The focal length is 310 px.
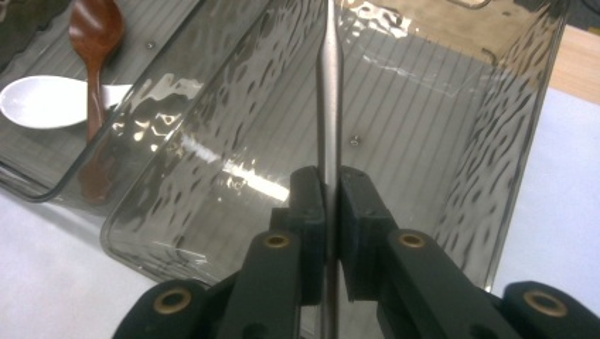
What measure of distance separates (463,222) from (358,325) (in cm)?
8.7

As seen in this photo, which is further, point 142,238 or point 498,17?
point 498,17

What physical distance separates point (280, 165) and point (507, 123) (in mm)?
142

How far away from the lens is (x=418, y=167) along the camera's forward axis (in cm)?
22.0

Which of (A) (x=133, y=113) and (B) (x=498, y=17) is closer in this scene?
(A) (x=133, y=113)

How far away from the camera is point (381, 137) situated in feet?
0.744

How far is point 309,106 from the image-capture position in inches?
9.19

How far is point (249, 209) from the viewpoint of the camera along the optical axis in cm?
20.8

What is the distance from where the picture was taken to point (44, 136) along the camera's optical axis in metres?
0.225

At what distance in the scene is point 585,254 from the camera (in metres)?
0.202

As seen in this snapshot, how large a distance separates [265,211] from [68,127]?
0.528 ft

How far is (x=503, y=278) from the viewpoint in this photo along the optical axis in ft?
0.649

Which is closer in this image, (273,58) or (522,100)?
(522,100)

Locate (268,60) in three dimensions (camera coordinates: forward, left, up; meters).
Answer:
(0.203, 0.021, 0.072)

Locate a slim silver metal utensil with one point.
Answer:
[330,91]

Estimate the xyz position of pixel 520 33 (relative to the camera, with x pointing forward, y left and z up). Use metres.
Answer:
(0.228, -0.165, 0.102)

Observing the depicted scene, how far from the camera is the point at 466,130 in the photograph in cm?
22.9

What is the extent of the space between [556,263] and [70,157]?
0.342 metres
